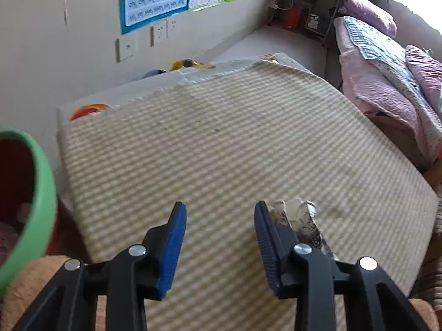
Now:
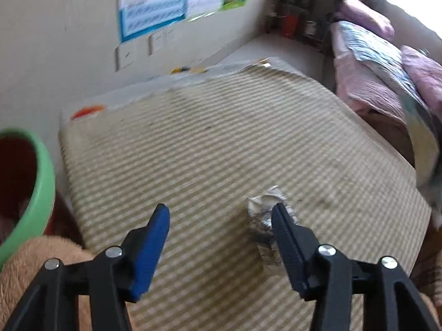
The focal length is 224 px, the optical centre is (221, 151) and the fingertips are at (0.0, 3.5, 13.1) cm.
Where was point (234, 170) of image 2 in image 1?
[246, 177]
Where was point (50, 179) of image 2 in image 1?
[50, 187]
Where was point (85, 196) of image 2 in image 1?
[89, 206]
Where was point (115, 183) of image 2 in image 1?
[120, 191]
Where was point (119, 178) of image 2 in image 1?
[124, 185]
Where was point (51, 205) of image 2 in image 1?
[53, 217]
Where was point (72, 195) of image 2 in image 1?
[75, 204]
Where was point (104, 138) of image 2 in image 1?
[107, 141]
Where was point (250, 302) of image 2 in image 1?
[265, 315]
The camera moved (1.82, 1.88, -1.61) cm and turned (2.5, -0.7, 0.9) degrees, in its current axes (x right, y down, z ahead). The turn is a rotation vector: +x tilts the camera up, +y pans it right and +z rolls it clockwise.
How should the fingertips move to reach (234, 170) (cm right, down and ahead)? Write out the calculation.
Same point in image 1: (246, 177)
Lens distortion: small
With the camera's turn undone = (246, 177) rotated by (-2.5, 0.7, -0.9) degrees = (249, 187)
Disparity in y = 187 - 170 = 17 px
Pixels from centre = 187 - 151 = 36 px
Depth = (focal length * move down - pixels from centre * move ahead) / disparity = (224 * 1.88 - 36 * (-1.61)) / 17 = (421.12 - (-57.96)) / 17 = 479.08 / 17 = 28.2 cm
Right of the camera = (x - centre x) * depth / focal length = (234 - 221) * 28.2 / 224 = 1.6 cm
Down from the camera = (y - centre y) * depth / focal length = (170 - 151) * 28.2 / 224 = 2.4 cm
Offset = (right, down, depth) - fingertips = (1.6, 2.4, 28.2) - (0.0, 3.5, 13.1) = (1.6, -1.1, 15.1) cm
Would the fingertips close on that exact spot? no
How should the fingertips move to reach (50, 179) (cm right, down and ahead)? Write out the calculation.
Same point in image 1: (50, 187)
Lens distortion: too large to triangulate
Depth by eye ~ 20.5 cm
Right of the camera ~ -20.0 cm
Down from the camera ~ 3.2 cm
Offset = (right, down, depth) - fingertips = (-20.0, 3.2, 20.5) - (0.0, 3.5, 13.1) = (-20.0, -0.3, 7.4) cm
Would the fingertips close on that exact spot? no
